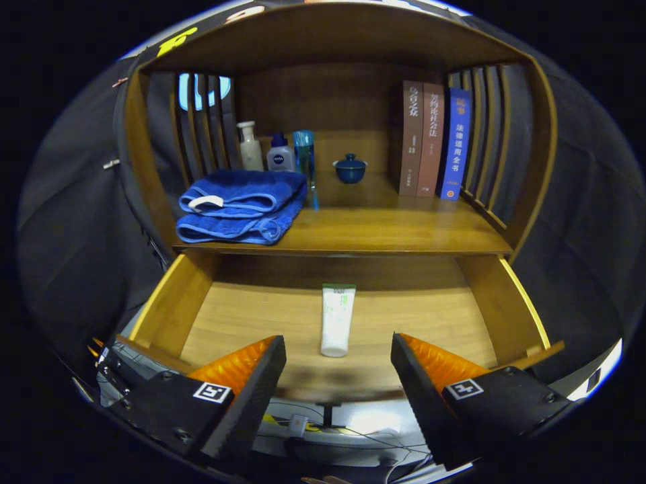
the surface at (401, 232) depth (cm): 29
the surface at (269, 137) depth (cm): 50
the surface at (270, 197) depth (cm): 28
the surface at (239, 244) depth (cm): 29
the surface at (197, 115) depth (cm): 31
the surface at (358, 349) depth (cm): 27
